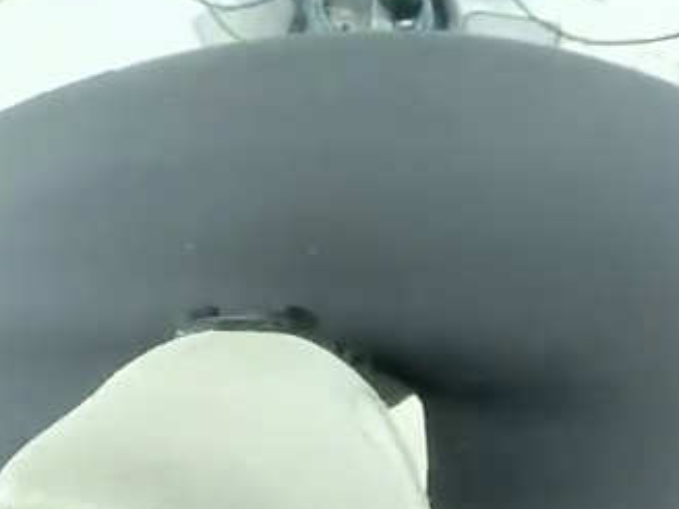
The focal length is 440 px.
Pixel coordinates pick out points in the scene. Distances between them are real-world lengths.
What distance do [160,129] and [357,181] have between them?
92 mm

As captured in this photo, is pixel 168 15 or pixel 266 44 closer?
pixel 266 44

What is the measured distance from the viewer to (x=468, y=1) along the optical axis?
2.508ft

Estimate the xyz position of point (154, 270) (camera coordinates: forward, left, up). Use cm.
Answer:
(16.0, 7.2, -0.4)

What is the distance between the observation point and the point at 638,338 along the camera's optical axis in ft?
0.459

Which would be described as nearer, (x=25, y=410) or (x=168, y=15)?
(x=25, y=410)

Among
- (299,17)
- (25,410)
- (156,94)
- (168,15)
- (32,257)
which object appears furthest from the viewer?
(168,15)

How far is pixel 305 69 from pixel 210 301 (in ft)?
0.362

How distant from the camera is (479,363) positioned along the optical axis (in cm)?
14.1

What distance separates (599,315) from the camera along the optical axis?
14.4 cm

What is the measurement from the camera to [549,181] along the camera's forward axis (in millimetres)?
161

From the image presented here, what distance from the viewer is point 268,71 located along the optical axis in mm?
186

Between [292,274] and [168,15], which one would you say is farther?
[168,15]

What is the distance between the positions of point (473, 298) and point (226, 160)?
109 millimetres

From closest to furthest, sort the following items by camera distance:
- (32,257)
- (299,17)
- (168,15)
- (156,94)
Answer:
1. (32,257)
2. (156,94)
3. (299,17)
4. (168,15)

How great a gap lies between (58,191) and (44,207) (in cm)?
1.1

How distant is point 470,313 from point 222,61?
0.156m

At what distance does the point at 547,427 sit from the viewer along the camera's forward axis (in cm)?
13.3

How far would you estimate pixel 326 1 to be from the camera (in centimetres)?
89.8

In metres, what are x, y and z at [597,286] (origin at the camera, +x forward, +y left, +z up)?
(0.147, -0.099, -0.007)

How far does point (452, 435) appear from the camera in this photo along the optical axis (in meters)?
0.134

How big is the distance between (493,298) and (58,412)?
17.7 cm

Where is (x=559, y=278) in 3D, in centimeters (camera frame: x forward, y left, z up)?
(14.9, -8.2, -0.5)
